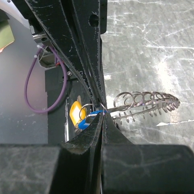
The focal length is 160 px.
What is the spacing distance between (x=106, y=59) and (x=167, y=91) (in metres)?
0.174

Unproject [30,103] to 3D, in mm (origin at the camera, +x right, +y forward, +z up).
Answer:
(-181, 447, -18)

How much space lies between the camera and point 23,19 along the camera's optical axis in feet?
1.048

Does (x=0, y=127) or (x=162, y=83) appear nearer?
(x=162, y=83)

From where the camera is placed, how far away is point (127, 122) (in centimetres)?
35.1

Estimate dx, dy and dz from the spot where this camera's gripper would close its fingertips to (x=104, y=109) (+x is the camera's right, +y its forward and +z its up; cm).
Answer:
(0.1, 1.0, 0.5)

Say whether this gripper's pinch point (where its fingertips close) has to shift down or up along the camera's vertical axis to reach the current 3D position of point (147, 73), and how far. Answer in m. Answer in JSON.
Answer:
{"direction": "up", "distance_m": 0.074}

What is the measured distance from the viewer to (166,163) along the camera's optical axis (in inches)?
1.20

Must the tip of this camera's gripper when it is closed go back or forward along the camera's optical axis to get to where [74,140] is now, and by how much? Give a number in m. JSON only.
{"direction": "back", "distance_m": 0.064}

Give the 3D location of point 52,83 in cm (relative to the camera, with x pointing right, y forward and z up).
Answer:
(-11.9, 44.0, 3.7)

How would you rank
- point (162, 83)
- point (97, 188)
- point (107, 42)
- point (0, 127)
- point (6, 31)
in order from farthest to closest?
point (6, 31) > point (0, 127) > point (107, 42) > point (162, 83) > point (97, 188)

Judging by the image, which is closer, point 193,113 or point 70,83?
point 193,113

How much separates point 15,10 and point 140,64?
0.923ft

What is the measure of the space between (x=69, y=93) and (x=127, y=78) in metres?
0.152

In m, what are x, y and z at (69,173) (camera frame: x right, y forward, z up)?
(-0.007, 0.043, -0.020)

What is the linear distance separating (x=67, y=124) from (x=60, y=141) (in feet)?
0.140

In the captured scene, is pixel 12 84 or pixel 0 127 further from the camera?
pixel 12 84

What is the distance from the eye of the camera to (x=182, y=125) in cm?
31.3

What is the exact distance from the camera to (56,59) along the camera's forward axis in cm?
45.6

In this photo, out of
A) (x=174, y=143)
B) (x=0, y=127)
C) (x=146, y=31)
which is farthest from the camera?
(x=0, y=127)

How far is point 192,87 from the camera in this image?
32.5 cm

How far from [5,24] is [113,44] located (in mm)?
406

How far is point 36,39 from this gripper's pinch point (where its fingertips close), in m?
0.106

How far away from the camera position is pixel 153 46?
0.381 m

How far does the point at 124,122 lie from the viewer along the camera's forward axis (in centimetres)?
35.4

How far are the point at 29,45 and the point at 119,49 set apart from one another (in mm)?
291

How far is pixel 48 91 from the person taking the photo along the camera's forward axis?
1.435 ft
